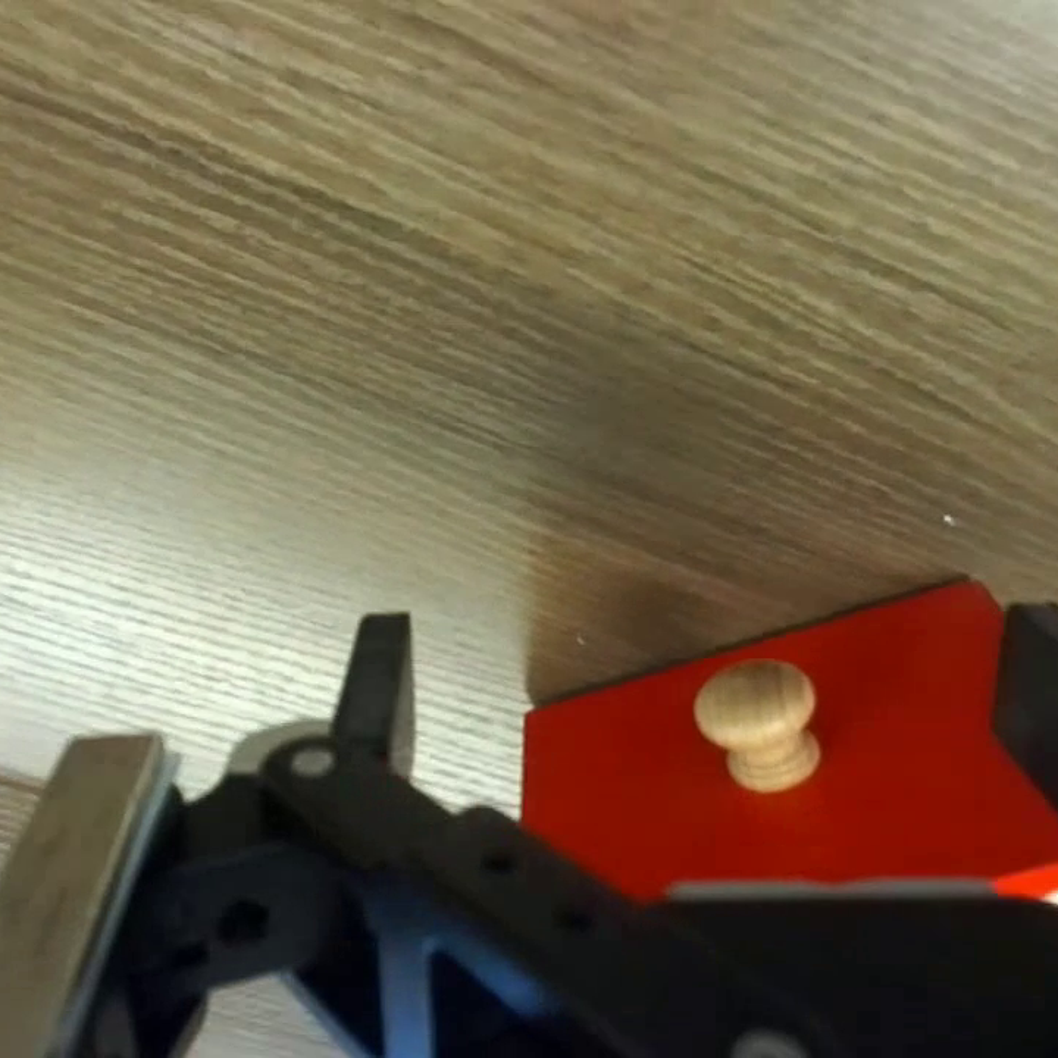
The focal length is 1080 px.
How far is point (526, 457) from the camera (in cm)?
24.4
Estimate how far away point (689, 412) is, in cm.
23.7
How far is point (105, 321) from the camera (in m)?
0.229
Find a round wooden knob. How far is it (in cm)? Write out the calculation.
Location: (758, 695)
Edge pixels: (751, 662), (761, 791)
Apparent size = √((761 - 751)² + (791 - 662)²) = 129 px
Physical size ≈ 2.6 cm
Depth = focal length × physical size / apparent size = 1080 × 2.6 / 129 = 21.8 cm
